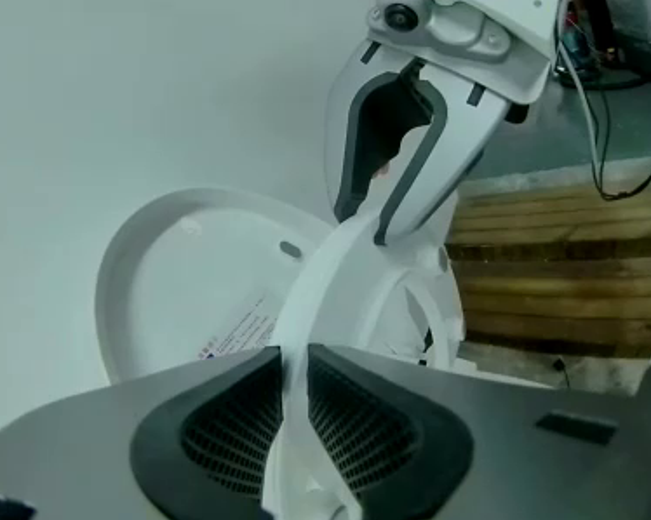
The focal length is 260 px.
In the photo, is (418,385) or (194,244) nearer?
(418,385)

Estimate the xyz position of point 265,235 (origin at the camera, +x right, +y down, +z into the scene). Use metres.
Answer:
(-0.092, -0.036, 0.392)

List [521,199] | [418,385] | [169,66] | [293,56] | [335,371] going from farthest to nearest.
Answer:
[521,199] > [293,56] > [169,66] > [335,371] > [418,385]

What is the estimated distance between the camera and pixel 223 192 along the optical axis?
0.336 metres

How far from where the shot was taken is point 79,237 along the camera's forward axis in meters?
0.240

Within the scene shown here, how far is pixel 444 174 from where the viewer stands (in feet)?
0.412

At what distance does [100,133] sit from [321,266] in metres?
0.349

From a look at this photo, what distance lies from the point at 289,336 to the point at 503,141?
5.577ft

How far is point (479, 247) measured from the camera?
3.446 feet

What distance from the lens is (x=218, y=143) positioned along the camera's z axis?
36.6 cm

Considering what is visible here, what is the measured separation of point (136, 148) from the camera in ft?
0.915

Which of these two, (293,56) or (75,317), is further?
(293,56)

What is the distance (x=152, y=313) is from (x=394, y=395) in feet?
1.011

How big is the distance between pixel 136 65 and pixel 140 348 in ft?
1.298

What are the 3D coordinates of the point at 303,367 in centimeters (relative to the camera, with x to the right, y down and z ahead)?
(-0.9, 5.1, 12.1)

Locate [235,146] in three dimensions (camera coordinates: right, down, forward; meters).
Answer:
(-0.146, -0.186, 0.388)

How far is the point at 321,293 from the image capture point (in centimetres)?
13.1

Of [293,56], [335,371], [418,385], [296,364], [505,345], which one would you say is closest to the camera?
[418,385]

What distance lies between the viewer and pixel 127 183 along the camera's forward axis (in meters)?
0.277

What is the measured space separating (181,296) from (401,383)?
0.308 m

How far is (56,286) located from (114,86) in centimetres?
28.2

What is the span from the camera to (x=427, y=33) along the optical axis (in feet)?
0.331

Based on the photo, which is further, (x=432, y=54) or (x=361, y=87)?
(x=361, y=87)
